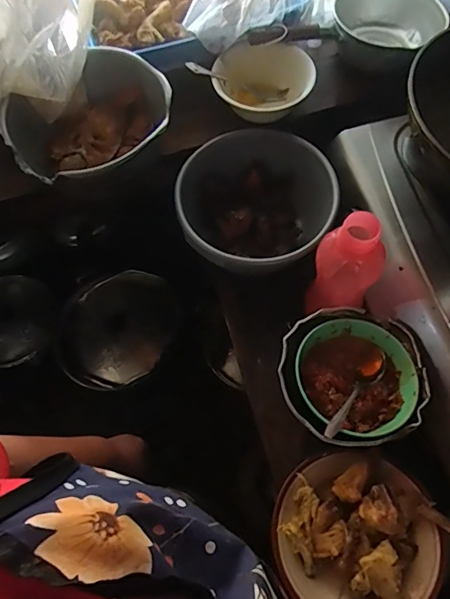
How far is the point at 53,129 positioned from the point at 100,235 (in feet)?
2.63

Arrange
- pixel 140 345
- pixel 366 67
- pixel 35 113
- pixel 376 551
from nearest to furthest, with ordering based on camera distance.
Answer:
pixel 376 551 → pixel 35 113 → pixel 366 67 → pixel 140 345

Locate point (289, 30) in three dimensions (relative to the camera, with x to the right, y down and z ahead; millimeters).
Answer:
(103, -430, 747)

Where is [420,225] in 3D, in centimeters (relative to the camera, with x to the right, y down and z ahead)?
(27.4, -10.4, 65.6)

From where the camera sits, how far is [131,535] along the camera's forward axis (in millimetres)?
265

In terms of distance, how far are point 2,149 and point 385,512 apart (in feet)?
2.34

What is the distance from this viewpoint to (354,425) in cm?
58.7

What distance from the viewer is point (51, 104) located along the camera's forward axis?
687 mm

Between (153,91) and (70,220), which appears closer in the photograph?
(153,91)

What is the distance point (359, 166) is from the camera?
2.359ft

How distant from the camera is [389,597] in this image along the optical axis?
21.05 inches

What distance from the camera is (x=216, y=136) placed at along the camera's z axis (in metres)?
0.74

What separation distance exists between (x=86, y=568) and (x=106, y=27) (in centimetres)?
80.2

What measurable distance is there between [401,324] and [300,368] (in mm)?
156

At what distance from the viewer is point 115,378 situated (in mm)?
1283

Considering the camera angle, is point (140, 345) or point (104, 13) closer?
point (104, 13)

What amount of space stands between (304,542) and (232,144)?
1.908 ft

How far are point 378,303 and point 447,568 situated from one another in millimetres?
338

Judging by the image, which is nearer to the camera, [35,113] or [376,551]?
[376,551]

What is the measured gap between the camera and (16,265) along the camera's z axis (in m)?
1.47

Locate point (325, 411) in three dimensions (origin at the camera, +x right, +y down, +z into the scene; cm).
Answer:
(12.8, 14.3, 59.5)

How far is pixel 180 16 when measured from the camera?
31.48 inches

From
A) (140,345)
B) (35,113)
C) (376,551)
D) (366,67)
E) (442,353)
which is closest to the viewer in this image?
(376,551)
